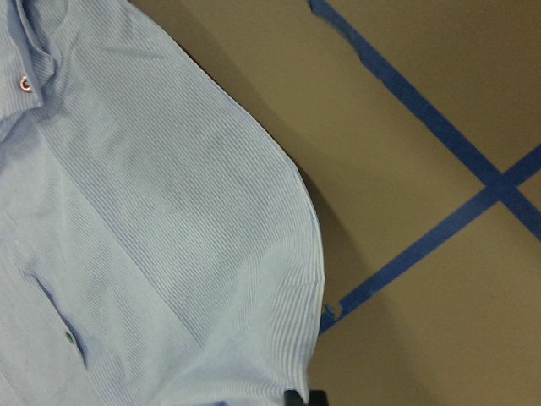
Distance, the point at (x=395, y=111) to the point at (x=101, y=288), in inches?
About 10.6 in.

Work out which of the point at (x=117, y=393) and the point at (x=423, y=121) is closer to the camera.
The point at (x=423, y=121).

The point at (x=511, y=111) and the point at (x=101, y=288): which of them is farther from the lens?
The point at (x=101, y=288).

how far away is the point at (x=400, y=25) from the camera in this shot
Use inches.
About 8.2 in.

closer one? the point at (x=395, y=111) / the point at (x=23, y=180)
The point at (x=395, y=111).

Estimate, in the real 3D scene, the distance from the point at (x=117, y=393) to the point at (x=400, y=25). Use inches.
About 14.2 in.

